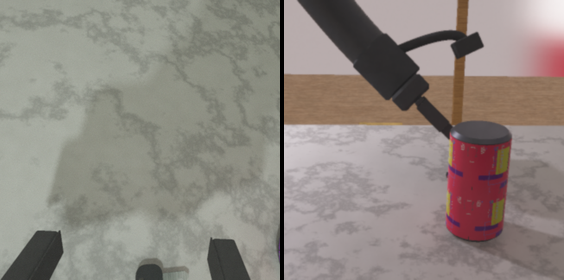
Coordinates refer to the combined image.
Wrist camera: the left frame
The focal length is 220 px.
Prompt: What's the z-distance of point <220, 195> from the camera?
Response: 0.179 m

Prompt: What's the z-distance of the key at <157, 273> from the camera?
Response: 0.144 m

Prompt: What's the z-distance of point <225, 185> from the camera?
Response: 0.184 m

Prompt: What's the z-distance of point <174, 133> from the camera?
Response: 0.196 m

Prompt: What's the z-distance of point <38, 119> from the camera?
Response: 0.177 m

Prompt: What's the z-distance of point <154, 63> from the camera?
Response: 0.227 m

